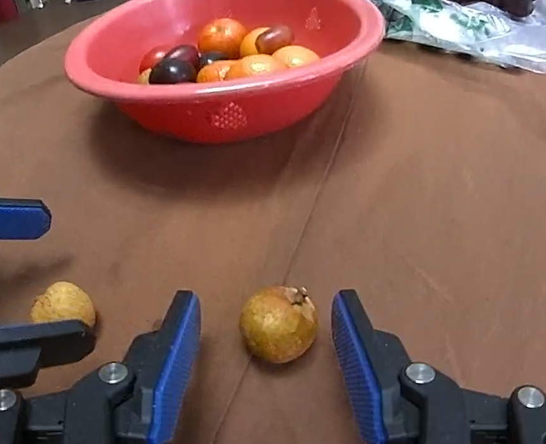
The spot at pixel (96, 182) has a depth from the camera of 0.203 meters.
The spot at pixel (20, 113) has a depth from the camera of 0.265 meters.
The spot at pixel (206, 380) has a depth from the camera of 0.132 meters.
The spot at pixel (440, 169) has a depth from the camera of 0.197 meters.
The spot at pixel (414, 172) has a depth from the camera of 0.196 meters.
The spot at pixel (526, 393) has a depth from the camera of 0.068 meters.
